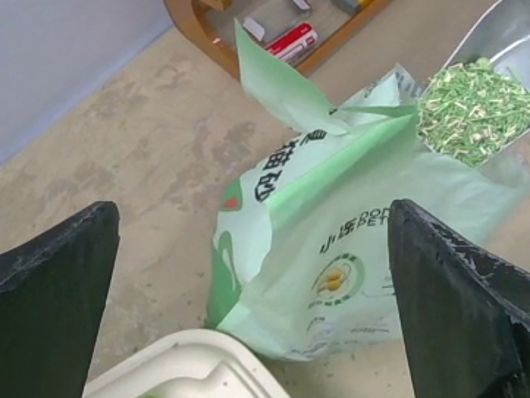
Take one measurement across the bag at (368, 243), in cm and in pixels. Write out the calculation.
True size ≈ 22.1 cm
Edge pixels: (357, 346), (388, 73)
Size in the image = √((388 − 357)² + (346 − 73)²) = 275 px
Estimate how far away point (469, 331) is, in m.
0.09
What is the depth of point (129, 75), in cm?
71.6
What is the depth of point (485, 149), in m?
0.36
